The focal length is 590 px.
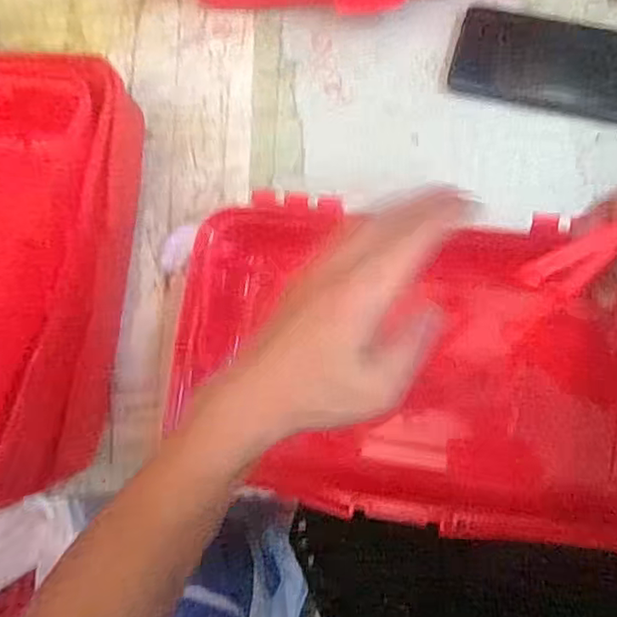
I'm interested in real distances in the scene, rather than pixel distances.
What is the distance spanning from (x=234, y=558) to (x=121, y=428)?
41.2cm

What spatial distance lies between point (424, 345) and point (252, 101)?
351 millimetres

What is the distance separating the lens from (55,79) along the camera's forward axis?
470 millimetres

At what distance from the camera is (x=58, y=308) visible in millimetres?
445

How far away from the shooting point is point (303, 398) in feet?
0.918

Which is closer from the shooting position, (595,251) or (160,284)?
(595,251)

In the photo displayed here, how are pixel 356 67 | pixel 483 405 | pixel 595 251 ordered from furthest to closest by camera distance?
pixel 356 67
pixel 483 405
pixel 595 251

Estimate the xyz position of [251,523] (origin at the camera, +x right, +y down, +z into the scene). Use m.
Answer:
(-0.082, 0.324, 0.891)

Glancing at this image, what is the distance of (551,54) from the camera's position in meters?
0.490

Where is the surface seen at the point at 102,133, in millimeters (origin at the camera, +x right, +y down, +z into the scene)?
(-155, -133, 485)

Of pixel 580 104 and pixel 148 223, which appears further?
pixel 148 223

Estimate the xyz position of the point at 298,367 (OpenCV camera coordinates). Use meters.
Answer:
(-0.004, 0.028, 0.282)

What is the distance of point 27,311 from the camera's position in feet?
1.374

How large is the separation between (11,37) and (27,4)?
0.036 meters

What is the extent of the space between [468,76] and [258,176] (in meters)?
0.202

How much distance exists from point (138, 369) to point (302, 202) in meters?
0.224

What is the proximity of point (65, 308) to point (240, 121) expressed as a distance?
9.00 inches

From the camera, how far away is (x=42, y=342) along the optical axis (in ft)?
1.424

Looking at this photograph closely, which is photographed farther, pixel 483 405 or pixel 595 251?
pixel 483 405

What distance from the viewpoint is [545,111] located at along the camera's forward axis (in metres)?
0.484

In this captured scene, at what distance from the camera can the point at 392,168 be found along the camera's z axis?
51.3cm

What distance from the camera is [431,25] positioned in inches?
20.25

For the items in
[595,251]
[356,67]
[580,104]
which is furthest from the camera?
[356,67]
